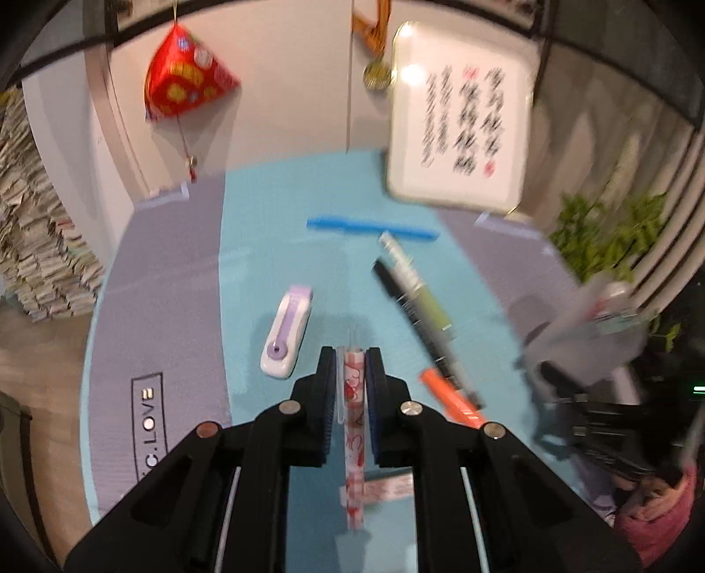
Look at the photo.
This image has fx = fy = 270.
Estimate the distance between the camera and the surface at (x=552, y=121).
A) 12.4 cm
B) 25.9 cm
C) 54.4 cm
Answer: C
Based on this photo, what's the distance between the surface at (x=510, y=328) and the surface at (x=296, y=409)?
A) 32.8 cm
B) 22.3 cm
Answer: B
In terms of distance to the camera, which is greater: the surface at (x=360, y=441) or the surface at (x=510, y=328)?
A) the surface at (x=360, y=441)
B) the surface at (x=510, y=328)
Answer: B
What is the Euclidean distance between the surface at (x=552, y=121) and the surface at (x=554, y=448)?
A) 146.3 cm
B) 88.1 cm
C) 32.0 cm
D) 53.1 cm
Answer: B
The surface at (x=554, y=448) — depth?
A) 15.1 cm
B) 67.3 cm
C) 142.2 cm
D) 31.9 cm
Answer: A
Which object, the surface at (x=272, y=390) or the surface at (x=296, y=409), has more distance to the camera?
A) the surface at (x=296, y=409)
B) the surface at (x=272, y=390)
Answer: B
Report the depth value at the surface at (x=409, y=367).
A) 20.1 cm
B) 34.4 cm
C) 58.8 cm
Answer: A
